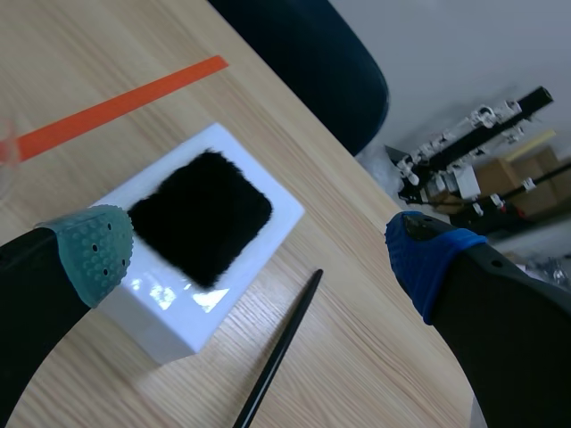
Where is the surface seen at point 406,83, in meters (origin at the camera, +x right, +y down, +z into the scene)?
(0.490, -0.549, 1.476)

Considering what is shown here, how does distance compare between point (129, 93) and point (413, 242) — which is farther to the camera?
point (129, 93)

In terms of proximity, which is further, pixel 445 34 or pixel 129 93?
pixel 445 34

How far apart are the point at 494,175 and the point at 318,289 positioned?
1.68 m

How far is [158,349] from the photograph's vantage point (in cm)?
24.3

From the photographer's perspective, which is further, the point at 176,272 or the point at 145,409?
the point at 145,409

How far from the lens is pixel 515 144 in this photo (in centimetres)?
172.5

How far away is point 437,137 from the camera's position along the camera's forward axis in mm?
1607

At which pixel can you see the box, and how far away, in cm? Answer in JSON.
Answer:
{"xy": [169, 308], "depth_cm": 21.5}

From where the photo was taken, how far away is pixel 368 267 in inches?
17.25

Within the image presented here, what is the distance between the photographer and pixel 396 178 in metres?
1.70

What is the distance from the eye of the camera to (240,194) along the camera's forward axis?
0.28m

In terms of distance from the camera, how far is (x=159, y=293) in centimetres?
21.6

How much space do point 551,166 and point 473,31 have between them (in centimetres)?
89.1

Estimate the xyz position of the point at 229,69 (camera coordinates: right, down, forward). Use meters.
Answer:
(-0.079, -0.186, 0.450)

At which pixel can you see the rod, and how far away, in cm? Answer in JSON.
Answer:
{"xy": [280, 351], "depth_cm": 31.7}

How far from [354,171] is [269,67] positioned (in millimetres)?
207

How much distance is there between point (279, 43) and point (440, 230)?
50.0 cm

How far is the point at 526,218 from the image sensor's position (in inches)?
79.96
